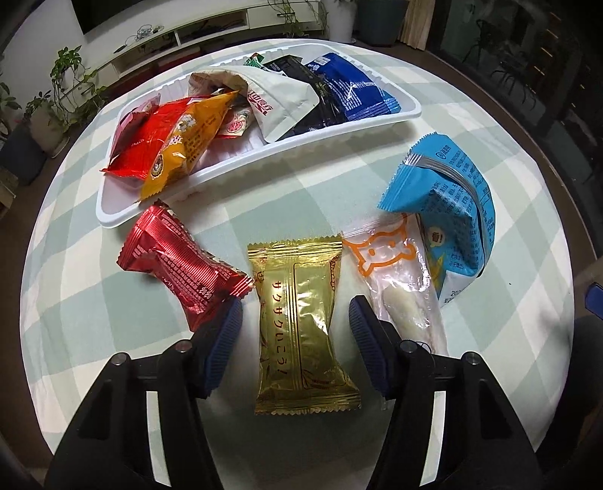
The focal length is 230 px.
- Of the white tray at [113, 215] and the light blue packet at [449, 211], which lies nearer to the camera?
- the light blue packet
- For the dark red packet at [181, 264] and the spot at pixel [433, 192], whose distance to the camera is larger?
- the dark red packet at [181, 264]
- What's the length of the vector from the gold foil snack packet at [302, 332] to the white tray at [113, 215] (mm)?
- 145 millimeters
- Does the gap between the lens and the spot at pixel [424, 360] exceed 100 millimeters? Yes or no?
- no
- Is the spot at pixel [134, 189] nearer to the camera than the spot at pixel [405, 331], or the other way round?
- the spot at pixel [405, 331]
